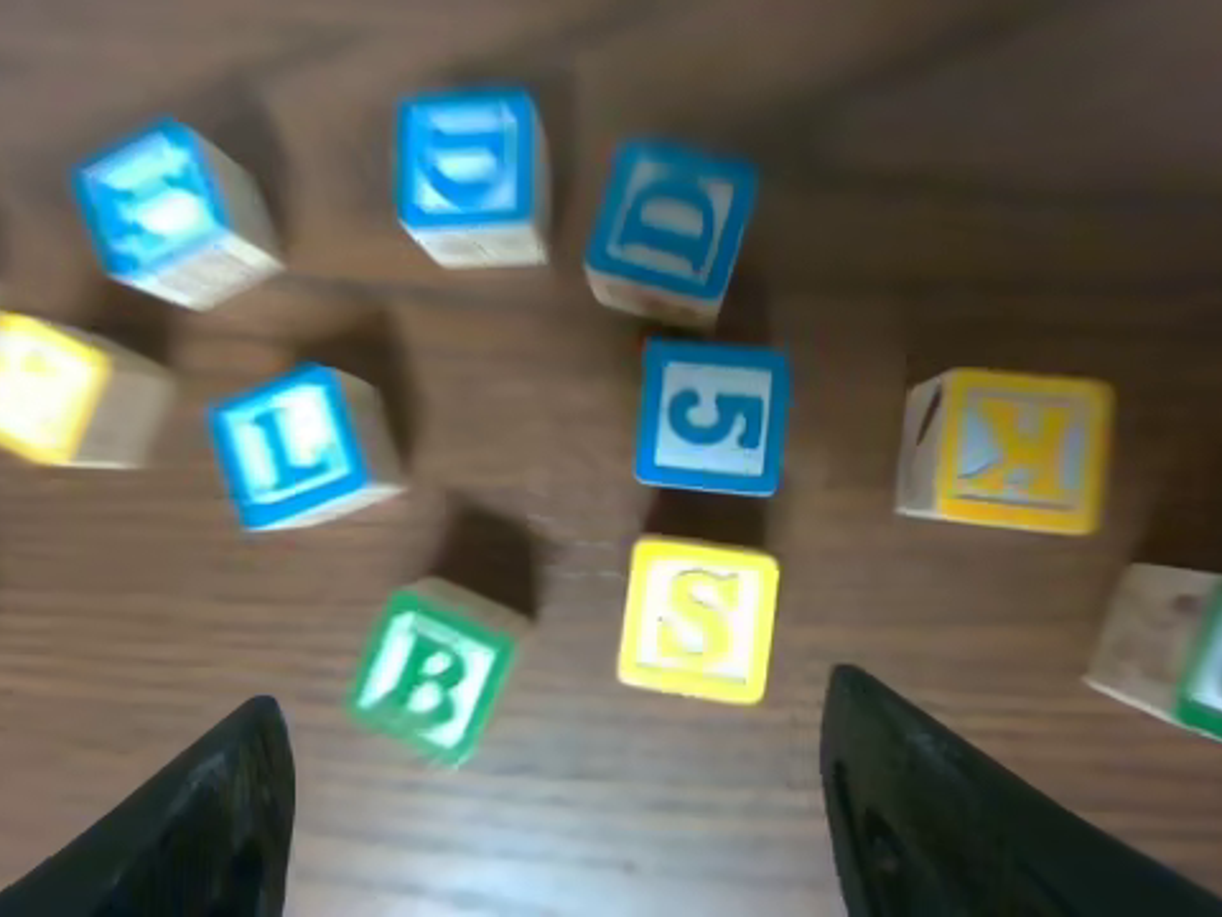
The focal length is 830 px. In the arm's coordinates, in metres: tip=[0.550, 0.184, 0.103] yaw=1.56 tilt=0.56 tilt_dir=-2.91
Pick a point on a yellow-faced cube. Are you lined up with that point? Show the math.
Yellow-faced cube: at (701, 607)
Where the gripper would land: (599, 645)
Error right in the image ≈ 0.023 m
Error up in the image ≈ 0.011 m
Image right, in the arm's axes = (cos(yaw), sin(yaw)) = (cos(1.56), sin(1.56)) = (0.011, 1.000)
Image up, in the arm's axes = (-sin(yaw), cos(yaw)) = (-1.000, 0.011)
Move = error right × image right + error up × image up = 0.023 × (0.011, 1.000) + 0.011 × (-1.000, 0.011) = (-0.011, 0.023) m
New position = tip + move = (0.550, 0.184) + (-0.011, 0.023) = (0.539, 0.207) m
Distance to move = √((-0.011)² + 0.023²) = 0.025 m
Lined up (within 0.02 m)? 0.025 ≥ 0.02, so no
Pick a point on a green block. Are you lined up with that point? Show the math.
Green block: at (434, 666)
Where the gripper would land: (599, 645)
Error right in the image ≈ -0.034 m
Error up in the image ≈ -0.001 m
Image right, in the arm's axes = (cos(yaw), sin(yaw)) = (cos(1.56), sin(1.56)) = (0.011, 1.000)
Image up, in the arm's axes = (-sin(yaw), cos(yaw)) = (-1.000, 0.011)
Move = error right × image right + error up × image up = -0.034 × (0.011, 1.000) + (-0.001) × (-1.000, 0.011) = (0.001, -0.034) m
New position = tip + move = (0.550, 0.184) + (0.001, -0.034) = (0.551, 0.150) m
Distance to move = √(0.001² + (-0.034)²) = 0.034 m
Lined up (within 0.02 m)? 0.034 ≥ 0.02, so no
